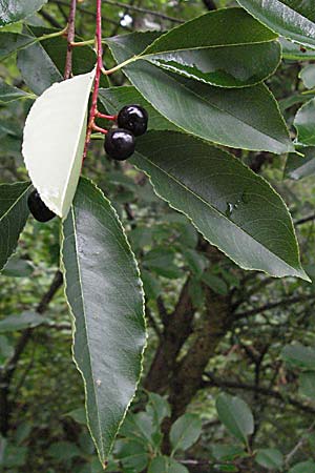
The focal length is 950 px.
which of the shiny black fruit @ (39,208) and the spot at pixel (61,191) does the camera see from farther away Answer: The shiny black fruit @ (39,208) sits farther back.
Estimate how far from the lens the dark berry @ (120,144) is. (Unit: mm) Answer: That's 268 mm.
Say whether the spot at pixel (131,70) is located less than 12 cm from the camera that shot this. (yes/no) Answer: No.
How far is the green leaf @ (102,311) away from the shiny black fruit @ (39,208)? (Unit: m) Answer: Around 0.034 m.
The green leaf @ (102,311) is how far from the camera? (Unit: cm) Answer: Maybe 26.4 cm.
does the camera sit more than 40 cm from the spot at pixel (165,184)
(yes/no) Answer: No.
